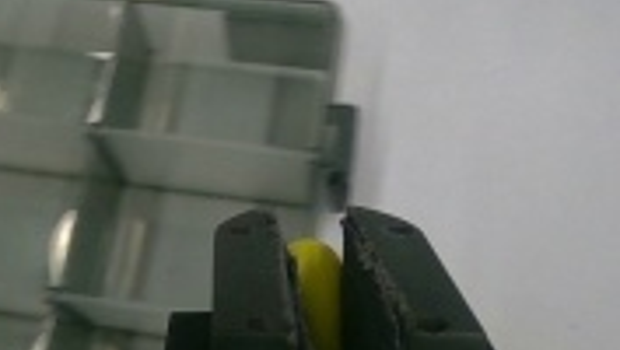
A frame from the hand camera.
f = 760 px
Where in the image can you see the yellow earplug? Not visible? Then just say 'absent'.
=> (313,285)
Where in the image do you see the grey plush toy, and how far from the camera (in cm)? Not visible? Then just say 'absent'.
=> absent
